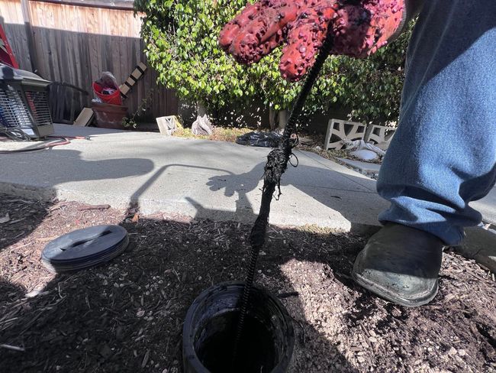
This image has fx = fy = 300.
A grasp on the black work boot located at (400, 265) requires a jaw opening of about 111 mm.
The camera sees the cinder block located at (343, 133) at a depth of 1693 mm.
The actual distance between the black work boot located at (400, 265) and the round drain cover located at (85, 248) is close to 459 mm.
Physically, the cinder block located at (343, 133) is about 245 mm in length.
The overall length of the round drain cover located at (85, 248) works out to 136 mm.
